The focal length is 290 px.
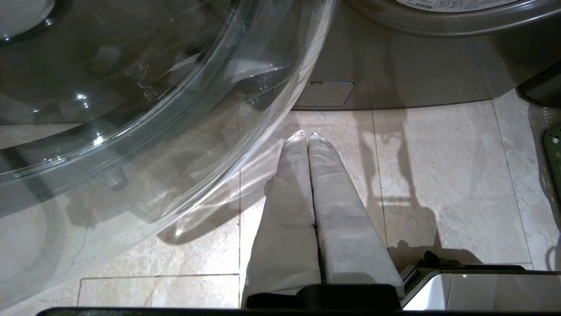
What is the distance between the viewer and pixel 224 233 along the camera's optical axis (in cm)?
64.9

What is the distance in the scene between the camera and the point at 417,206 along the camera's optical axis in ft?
2.223

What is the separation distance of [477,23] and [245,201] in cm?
55.7

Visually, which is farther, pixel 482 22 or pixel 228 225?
pixel 228 225

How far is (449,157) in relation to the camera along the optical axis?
714mm

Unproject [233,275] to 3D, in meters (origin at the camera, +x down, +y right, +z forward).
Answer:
(0.256, -0.104, 0.625)

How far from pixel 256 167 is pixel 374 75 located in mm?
335

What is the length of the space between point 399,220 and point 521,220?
302mm

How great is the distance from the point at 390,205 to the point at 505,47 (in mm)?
383

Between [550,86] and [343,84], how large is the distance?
0.537 meters

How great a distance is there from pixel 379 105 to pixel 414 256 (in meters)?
0.370

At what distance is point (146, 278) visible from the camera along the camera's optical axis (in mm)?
617

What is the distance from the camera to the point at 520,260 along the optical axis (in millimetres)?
650

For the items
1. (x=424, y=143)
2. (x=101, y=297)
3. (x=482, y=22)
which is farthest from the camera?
(x=424, y=143)

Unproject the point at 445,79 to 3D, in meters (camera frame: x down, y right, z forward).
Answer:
(-0.175, 0.357, 0.608)

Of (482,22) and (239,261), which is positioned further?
(239,261)

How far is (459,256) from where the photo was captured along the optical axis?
648 millimetres

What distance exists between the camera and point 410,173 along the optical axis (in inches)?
27.54

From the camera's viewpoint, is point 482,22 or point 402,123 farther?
point 402,123

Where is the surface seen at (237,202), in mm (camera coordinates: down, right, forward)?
(99, -102, 669)

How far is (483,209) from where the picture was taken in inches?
26.76

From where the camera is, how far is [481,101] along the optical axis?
761 millimetres

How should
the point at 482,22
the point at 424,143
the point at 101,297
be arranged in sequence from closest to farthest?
1. the point at 482,22
2. the point at 101,297
3. the point at 424,143
